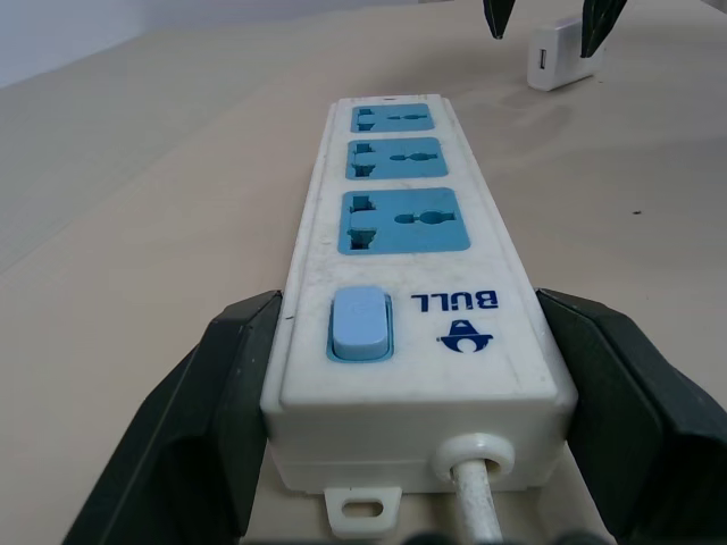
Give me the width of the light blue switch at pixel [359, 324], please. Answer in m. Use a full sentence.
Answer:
The span of the light blue switch at pixel [359, 324] from edge to edge is 0.012 meters.
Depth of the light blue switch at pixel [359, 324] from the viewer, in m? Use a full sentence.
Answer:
The distance between the camera and the light blue switch at pixel [359, 324] comes out to 0.085 meters.
